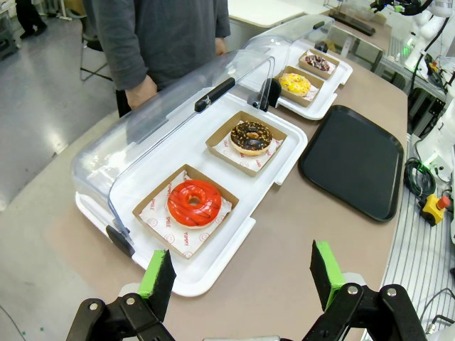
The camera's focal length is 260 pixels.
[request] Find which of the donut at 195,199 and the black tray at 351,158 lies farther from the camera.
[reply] The black tray
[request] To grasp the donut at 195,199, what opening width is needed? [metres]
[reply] 0.088 m
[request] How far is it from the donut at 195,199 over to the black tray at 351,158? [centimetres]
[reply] 41.4 cm
